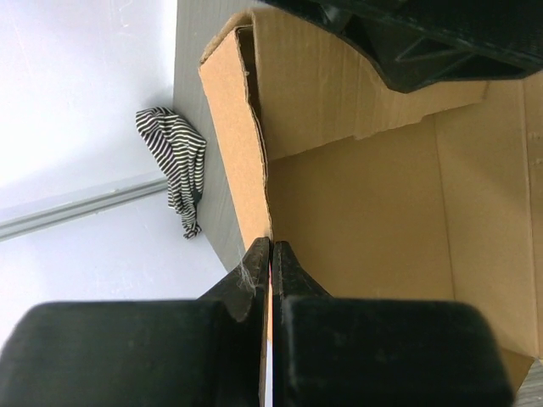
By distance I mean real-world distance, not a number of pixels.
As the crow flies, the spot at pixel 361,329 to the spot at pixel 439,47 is 12.1 centimetres.
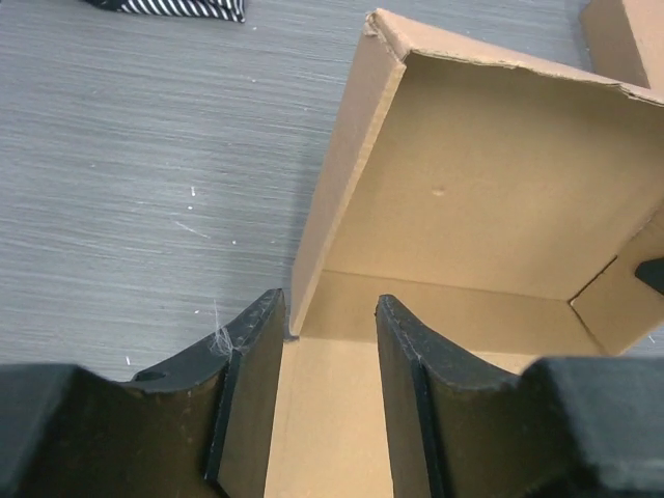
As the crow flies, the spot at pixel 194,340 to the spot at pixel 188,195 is 14.0 centimetres.
